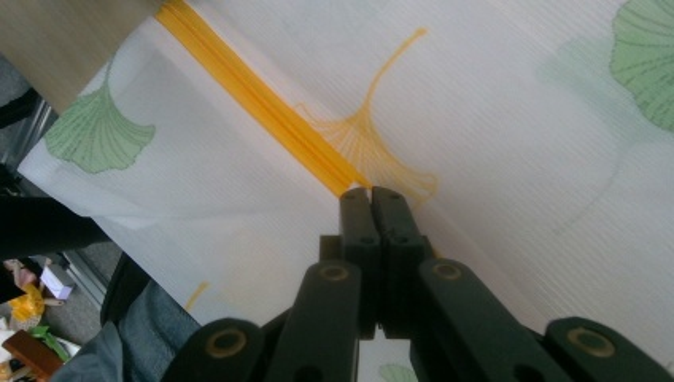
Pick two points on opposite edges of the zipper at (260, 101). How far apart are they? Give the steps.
Physical size ≈ 1.2 cm
Endpoints: (248, 114), (271, 91)
Apparent size = √((271 − 248)² + (114 − 91)²) = 33 px
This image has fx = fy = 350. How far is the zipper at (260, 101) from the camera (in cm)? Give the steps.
Depth = focal length × physical size ÷ apparent size = 350 × 1.2 ÷ 33 = 12.7 cm
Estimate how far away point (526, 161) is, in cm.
11.3
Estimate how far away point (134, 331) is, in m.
0.229
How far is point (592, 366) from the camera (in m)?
0.050
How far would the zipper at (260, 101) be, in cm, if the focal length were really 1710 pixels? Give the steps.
Depth = focal length × physical size ÷ apparent size = 1710 × 1.2 ÷ 33 = 62.2 cm
